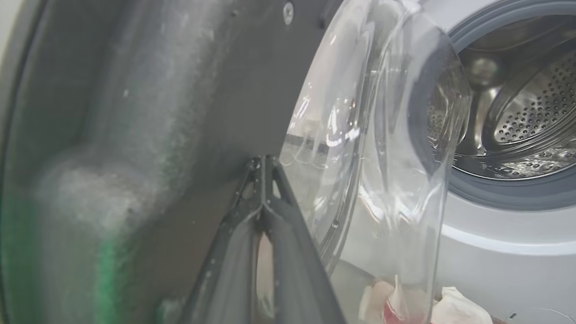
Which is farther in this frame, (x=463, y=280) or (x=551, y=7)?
(x=463, y=280)

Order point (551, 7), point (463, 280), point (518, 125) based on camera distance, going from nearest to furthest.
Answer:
point (551, 7)
point (463, 280)
point (518, 125)

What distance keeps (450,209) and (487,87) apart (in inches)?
16.23

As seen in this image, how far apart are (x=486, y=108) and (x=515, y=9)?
0.454 m

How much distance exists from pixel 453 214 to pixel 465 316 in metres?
0.181

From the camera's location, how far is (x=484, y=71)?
708 millimetres

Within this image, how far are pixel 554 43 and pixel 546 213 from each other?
431 mm

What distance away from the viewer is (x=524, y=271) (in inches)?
19.88

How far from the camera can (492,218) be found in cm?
50.1

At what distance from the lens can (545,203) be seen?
455 mm

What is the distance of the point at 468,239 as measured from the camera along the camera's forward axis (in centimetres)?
52.6

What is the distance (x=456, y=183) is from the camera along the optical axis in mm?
500

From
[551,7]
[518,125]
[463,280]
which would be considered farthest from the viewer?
[518,125]

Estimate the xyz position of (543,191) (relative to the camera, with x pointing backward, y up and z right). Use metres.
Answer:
(-0.456, -0.049, 0.423)

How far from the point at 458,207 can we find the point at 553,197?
0.452ft

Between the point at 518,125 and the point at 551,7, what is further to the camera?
the point at 518,125

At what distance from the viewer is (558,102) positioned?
25.93 inches

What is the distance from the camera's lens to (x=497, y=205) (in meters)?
0.489

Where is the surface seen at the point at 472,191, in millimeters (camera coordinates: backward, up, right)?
(-497, -52, 329)

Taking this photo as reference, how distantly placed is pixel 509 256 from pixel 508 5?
42.5cm

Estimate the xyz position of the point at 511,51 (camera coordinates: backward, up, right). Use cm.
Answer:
(-66.1, 27.2, 55.0)

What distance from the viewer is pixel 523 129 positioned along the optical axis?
2.364ft
